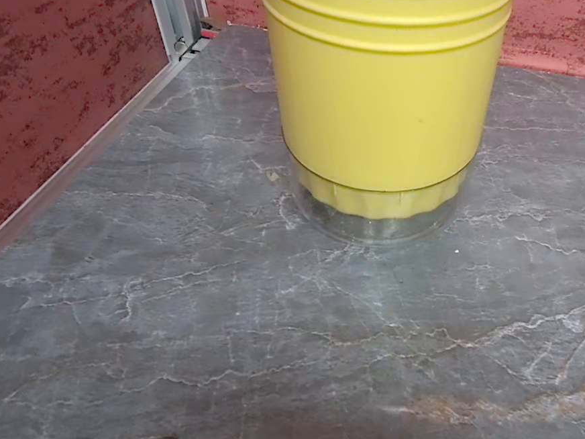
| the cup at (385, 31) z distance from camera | 15.7 cm. |
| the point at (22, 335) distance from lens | 24.3 cm. |
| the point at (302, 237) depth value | 26.1 cm. |
